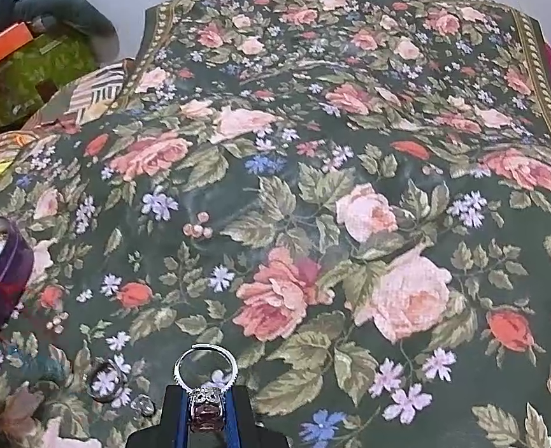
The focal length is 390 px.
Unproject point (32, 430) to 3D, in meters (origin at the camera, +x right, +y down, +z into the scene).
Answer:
(-0.125, 0.105, 0.155)

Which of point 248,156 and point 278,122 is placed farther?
point 278,122

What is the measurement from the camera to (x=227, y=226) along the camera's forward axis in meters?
0.23

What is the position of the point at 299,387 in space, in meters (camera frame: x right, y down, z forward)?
(0.011, 0.062, 0.143)

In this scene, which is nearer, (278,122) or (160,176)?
(160,176)

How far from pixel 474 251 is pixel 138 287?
0.606ft

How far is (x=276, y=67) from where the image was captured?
0.53 metres

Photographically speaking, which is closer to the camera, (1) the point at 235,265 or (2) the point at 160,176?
(1) the point at 235,265

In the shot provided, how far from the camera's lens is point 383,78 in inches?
20.06

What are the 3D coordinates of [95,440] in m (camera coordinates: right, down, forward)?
(-0.084, 0.102, 0.153)

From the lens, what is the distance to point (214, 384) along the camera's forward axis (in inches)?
4.86

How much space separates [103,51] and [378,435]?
197.1 centimetres

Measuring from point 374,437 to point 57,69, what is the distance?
1.76m

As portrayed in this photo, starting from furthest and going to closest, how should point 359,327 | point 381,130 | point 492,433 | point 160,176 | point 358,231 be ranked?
point 381,130 → point 160,176 → point 358,231 → point 359,327 → point 492,433

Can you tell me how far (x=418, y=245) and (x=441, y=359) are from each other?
6.6 cm

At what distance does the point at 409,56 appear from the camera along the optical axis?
0.54 metres

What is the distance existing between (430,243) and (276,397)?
3.77 inches

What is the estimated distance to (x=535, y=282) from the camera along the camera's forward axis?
13.2cm

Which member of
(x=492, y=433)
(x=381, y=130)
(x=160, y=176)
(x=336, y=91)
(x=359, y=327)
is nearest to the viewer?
(x=492, y=433)

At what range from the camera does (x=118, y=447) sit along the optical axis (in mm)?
151

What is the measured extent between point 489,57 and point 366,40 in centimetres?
21.4

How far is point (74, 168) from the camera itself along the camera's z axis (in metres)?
0.32

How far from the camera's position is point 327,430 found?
0.383 feet
